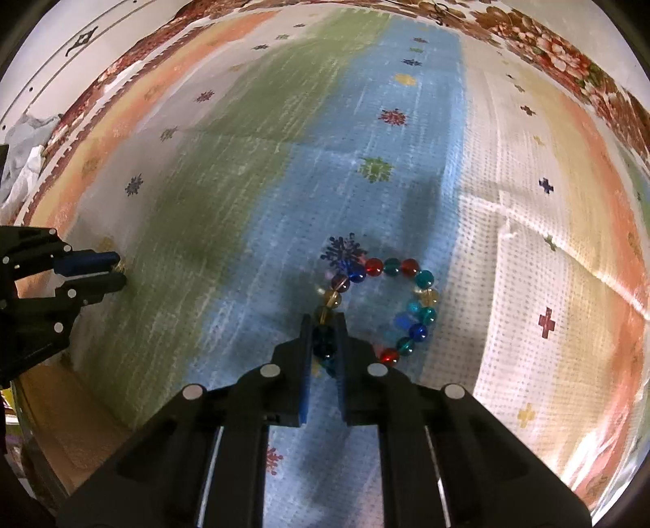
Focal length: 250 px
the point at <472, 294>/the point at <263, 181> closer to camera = point at <472, 294>
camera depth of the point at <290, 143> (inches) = 6
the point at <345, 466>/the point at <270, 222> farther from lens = point at <270, 222>
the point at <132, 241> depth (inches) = 6
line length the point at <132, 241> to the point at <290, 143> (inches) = 5
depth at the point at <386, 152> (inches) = 6
